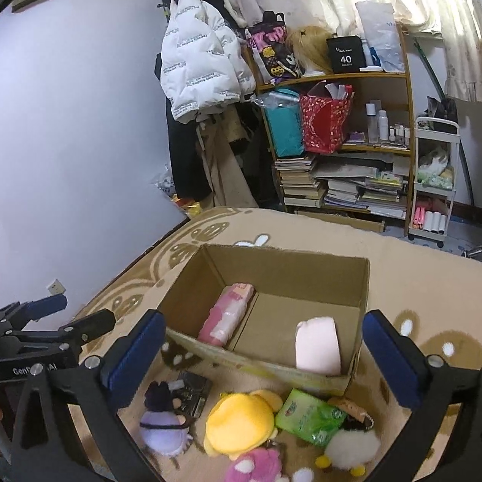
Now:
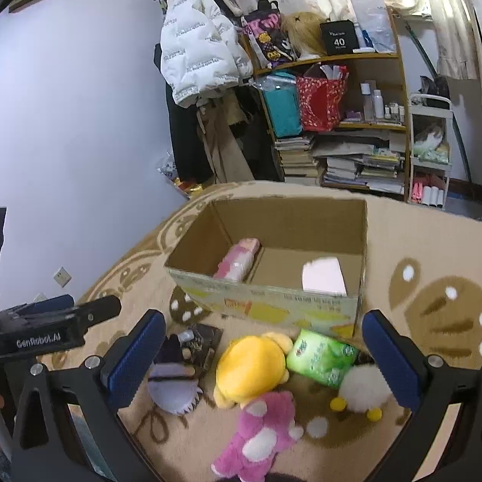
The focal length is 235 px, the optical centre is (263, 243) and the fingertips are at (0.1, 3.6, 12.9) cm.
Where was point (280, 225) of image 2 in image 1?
[276, 274]
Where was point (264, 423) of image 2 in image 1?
[251, 477]
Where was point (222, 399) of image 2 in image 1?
[211, 449]
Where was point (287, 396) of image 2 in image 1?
[274, 454]
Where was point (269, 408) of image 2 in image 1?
[256, 465]
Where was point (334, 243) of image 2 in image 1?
[332, 295]
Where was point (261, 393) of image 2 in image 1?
[249, 450]
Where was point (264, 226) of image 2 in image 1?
[259, 273]
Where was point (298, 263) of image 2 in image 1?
[293, 317]
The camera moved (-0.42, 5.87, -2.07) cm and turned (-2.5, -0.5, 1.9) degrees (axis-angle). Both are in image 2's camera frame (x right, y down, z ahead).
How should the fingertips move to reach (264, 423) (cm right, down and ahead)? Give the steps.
In image 1: (251, 477)
Lens distortion: too large to triangulate
Depth ≈ 18.2 cm
Right of the camera ≈ 0.1 cm
Down from the camera ≈ 17.7 cm
Offset = (right, down, depth) − fingertips = (0.1, 17.7, 18.2) − (0.1, 3.6, 12.9) = (0.0, 14.1, 5.3) cm
Between the fingers? no
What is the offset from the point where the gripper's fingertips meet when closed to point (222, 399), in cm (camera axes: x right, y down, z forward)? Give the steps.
In image 1: (211, 449)
Lens distortion: too large to triangulate
Depth ≈ 23.0 cm
Right of the camera ≈ -4.9 cm
Down from the camera ≈ 18.3 cm
Offset = (right, down, depth) − fingertips = (-4.9, 18.3, 23.0) − (0.1, 3.6, 12.9) = (-5.0, 14.7, 10.1) cm
Between the fingers? no
